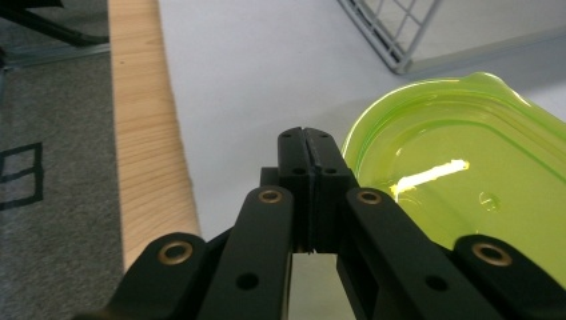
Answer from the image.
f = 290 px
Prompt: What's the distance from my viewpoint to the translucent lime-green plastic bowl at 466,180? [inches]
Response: 6.4 inches

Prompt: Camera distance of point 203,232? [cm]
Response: 14.3 centimetres

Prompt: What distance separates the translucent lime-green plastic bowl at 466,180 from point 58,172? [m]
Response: 1.064 metres

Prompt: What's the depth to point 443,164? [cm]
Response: 16.4 centimetres

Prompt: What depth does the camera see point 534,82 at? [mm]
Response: 207 millimetres

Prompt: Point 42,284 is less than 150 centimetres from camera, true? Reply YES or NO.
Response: YES

